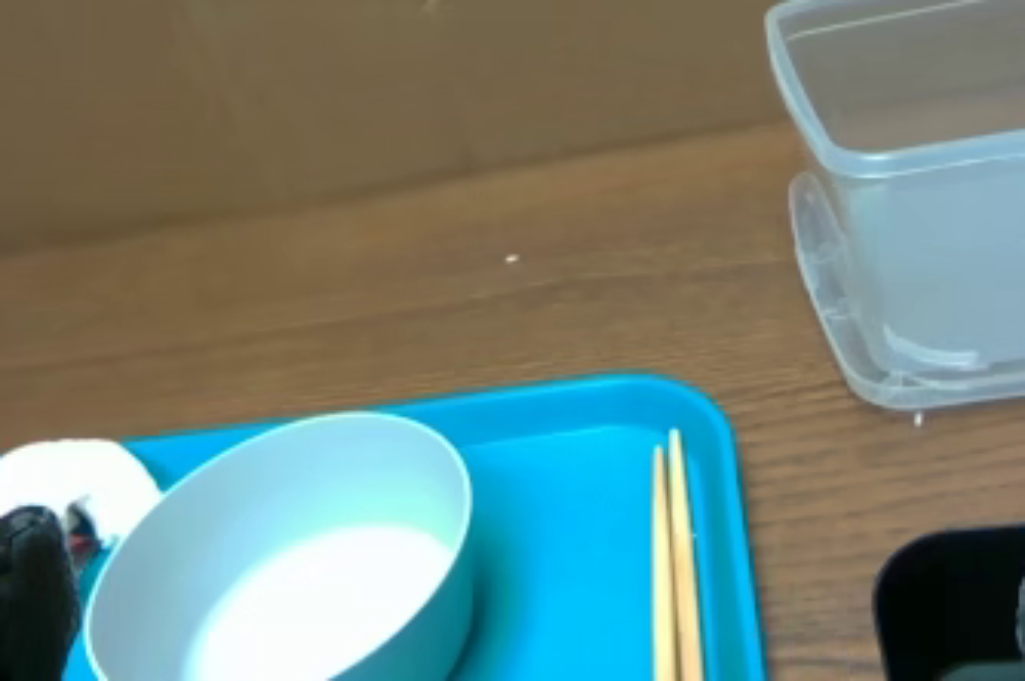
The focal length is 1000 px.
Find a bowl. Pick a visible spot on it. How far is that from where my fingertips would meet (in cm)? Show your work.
Where the fingertips would meet: pixel (541, 564), depth ≈ 9.5 cm
Bowl: pixel (277, 621), depth ≈ 33.7 cm
Ahead = object depth - fingertip depth = 33.7 - 9.5 = 24.2 cm
Right of the fingertips ≈ -9.0 cm
Down from the fingertips ≈ 10.9 cm
Distance = sqrt(ahead^2 + right^2 + down^2) = sqrt(24.2^2 + (-9.0)^2 + 10.9^2) = 28.0 cm
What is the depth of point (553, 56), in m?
0.617
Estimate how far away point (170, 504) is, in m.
0.336
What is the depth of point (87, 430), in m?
0.488
